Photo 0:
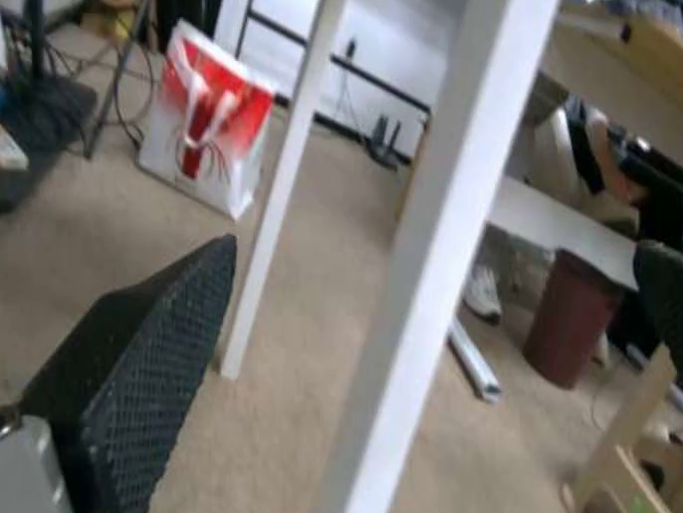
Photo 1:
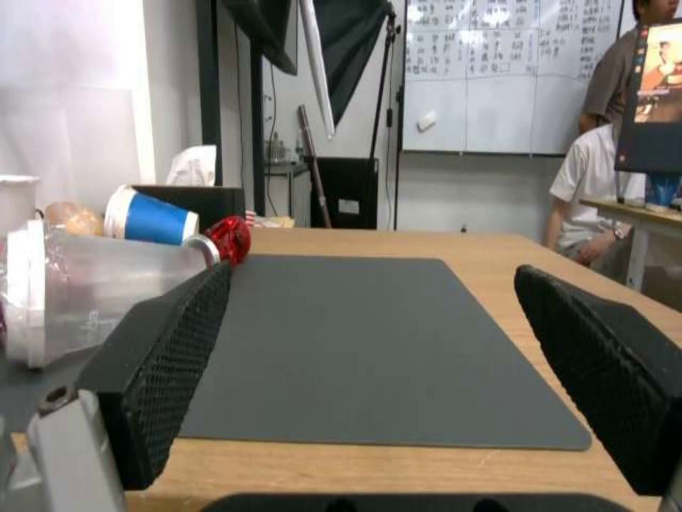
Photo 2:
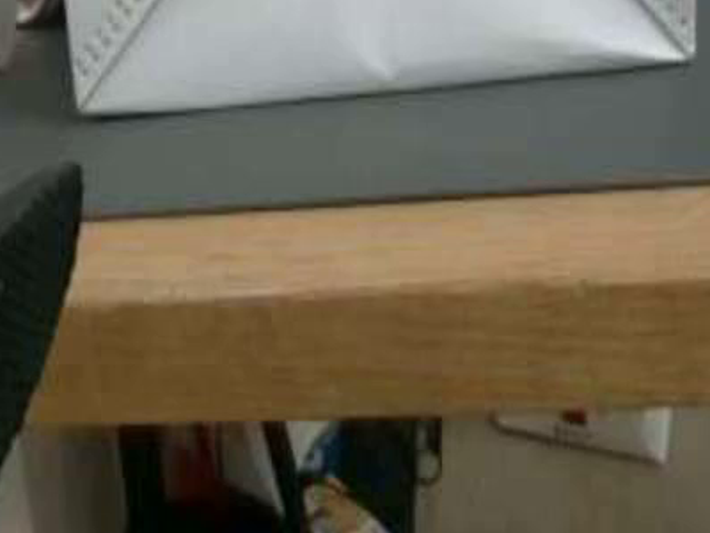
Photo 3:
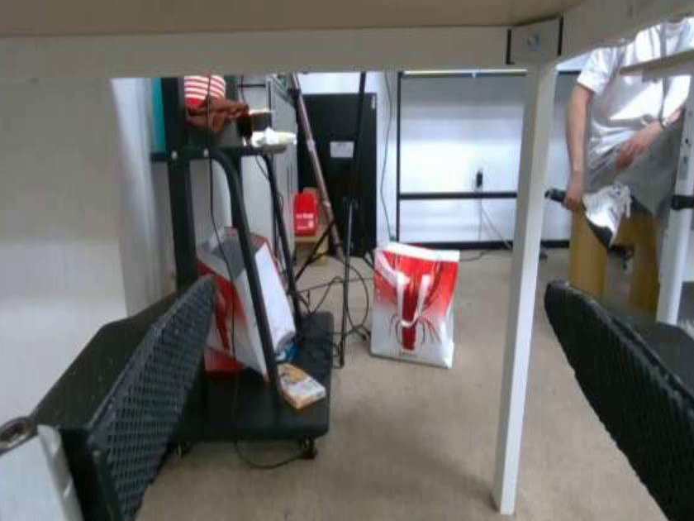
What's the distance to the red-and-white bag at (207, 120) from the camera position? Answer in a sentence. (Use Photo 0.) It's 1.33m away.
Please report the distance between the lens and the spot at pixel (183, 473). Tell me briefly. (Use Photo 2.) Looks like 1.35m.
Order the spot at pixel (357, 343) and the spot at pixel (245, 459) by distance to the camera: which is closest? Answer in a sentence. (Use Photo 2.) That would be the spot at pixel (357, 343).
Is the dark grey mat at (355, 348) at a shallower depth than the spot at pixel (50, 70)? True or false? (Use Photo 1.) true
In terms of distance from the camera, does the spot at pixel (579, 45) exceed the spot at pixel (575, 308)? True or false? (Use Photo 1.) true
